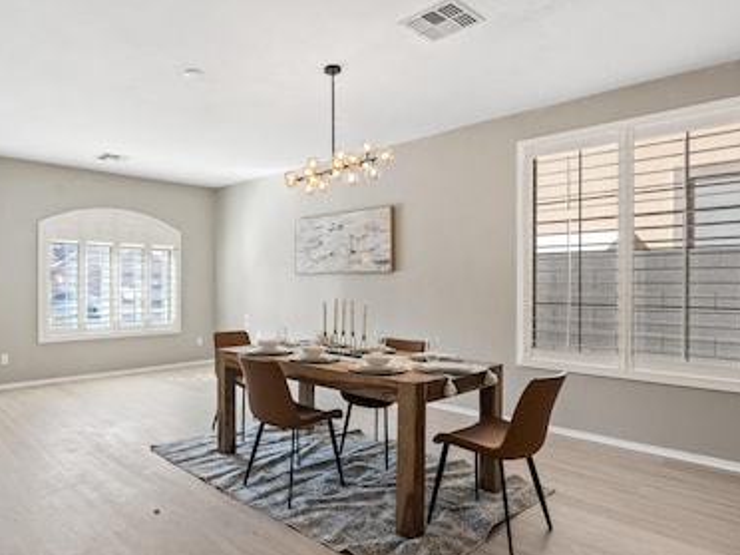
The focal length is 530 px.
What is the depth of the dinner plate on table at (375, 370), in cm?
294.0
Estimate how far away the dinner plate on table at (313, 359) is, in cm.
327.3
